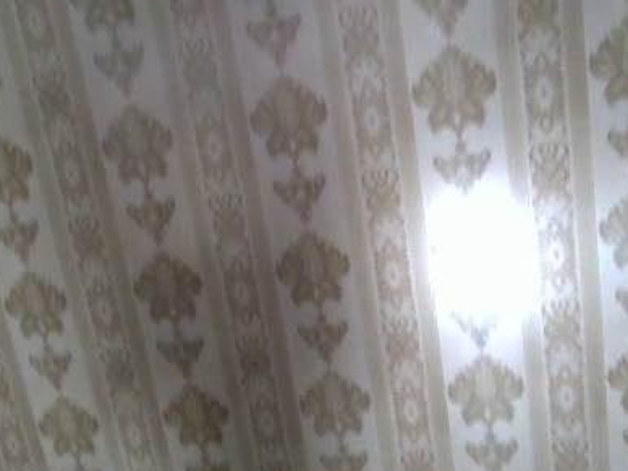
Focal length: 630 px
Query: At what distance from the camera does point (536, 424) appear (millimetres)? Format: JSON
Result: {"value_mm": 574}
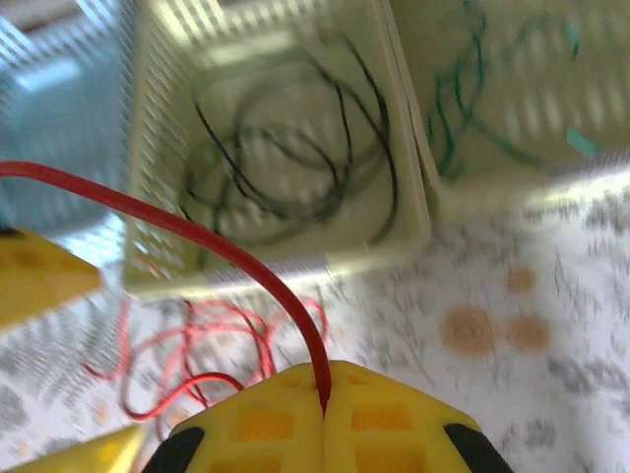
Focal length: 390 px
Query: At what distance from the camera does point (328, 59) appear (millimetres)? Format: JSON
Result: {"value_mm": 386}
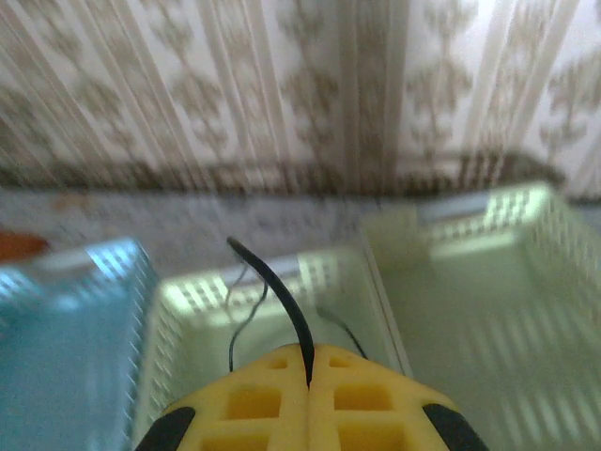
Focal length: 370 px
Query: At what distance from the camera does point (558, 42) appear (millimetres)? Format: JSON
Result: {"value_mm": 339}
